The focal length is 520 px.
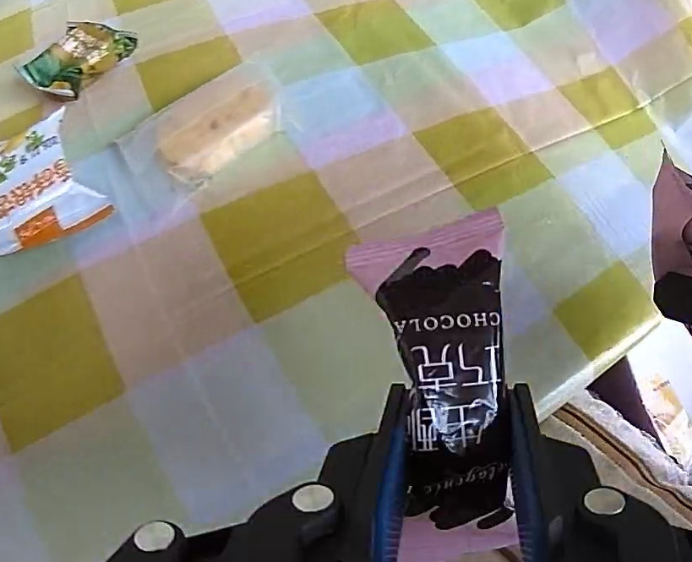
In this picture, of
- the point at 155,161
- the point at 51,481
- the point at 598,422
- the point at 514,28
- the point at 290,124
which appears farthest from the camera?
the point at 514,28

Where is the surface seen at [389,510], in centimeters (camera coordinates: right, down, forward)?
(0.6, 3.9, 8.1)

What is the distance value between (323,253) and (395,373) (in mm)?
57

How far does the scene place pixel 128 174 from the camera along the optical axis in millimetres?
221

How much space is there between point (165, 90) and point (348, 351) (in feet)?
0.542

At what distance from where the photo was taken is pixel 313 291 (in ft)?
0.679

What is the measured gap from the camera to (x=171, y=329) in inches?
7.57

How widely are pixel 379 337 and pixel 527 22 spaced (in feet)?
0.824

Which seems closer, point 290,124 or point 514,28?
point 290,124

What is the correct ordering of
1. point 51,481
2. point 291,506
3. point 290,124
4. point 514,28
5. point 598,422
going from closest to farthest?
point 291,506 < point 51,481 < point 598,422 < point 290,124 < point 514,28

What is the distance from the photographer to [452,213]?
234 millimetres

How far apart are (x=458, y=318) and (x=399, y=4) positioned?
0.269m

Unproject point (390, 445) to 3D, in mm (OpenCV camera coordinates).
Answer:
(8, 31, 94)

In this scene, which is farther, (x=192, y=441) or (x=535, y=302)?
(x=535, y=302)

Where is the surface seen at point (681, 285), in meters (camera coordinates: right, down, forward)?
(0.119, 0.002, 0.158)

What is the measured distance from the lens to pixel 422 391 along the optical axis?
0.106 m

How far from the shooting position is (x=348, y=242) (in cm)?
21.9

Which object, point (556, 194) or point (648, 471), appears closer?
point (648, 471)

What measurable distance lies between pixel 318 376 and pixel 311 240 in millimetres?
58

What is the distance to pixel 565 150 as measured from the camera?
0.265 m

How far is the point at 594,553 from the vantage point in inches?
2.42

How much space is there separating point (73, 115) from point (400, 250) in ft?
0.688

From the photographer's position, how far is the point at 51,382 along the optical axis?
17.5 centimetres
